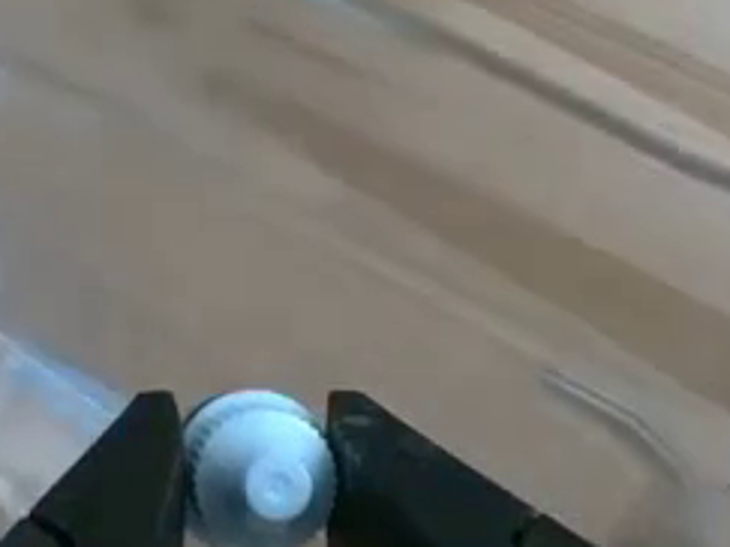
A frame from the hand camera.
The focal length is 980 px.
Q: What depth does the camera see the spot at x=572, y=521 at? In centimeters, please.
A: Depth: 18.9 cm.
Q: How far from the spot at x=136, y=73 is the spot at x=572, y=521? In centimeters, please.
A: Roughly 12.2 cm in a straight line.
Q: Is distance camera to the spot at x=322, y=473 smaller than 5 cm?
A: Nope.
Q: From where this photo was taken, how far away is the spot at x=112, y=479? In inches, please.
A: Close to 3.1 in.
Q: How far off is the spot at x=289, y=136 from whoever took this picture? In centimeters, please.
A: It's 19.9 cm away.
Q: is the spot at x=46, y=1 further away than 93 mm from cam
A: Yep.
